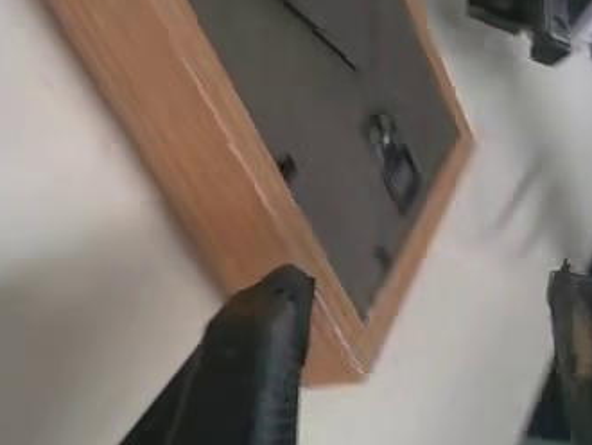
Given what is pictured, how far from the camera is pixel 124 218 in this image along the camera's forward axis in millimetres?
151

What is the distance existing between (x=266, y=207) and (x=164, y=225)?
29mm

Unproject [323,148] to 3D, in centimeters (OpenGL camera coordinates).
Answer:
(0.7, 1.8, -16.7)

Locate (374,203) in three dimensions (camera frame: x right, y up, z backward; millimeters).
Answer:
(20, 5, -184)

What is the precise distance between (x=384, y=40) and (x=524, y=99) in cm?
20.6

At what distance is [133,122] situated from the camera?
0.147 meters

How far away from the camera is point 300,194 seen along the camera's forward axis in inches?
6.02

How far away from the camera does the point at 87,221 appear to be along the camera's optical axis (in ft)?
0.469

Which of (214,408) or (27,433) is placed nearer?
(214,408)

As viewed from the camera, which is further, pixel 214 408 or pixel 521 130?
pixel 521 130

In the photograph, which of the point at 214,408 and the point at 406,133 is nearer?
the point at 214,408

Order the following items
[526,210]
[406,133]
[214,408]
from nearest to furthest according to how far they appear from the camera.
[214,408] < [406,133] < [526,210]

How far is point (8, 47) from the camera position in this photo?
0.138m

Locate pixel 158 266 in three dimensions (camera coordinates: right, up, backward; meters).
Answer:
(-0.029, -0.009, -0.155)

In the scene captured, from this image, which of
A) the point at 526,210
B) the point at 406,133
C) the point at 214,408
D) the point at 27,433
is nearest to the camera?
the point at 214,408

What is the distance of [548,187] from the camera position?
391 millimetres

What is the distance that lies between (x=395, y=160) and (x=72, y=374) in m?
0.107

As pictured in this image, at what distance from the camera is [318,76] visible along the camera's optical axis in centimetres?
17.3

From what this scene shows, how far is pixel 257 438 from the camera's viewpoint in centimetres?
6.8

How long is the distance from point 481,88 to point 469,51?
1.9 centimetres

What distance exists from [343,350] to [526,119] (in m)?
0.275

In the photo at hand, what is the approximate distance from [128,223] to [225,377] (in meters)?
0.083

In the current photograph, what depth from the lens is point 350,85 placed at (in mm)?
187
